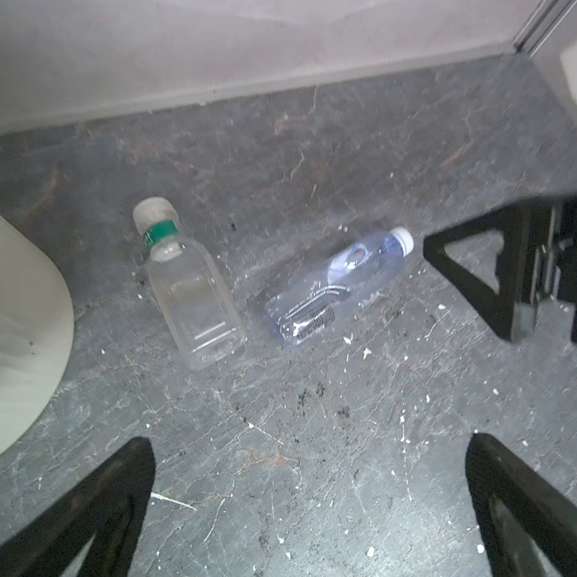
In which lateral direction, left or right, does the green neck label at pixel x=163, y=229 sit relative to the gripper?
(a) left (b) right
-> (a) left
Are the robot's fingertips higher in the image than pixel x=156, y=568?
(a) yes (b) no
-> (a) yes
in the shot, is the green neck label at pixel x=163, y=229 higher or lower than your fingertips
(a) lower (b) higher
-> (b) higher
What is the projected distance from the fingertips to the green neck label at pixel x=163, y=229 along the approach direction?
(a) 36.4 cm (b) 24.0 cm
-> (b) 24.0 cm
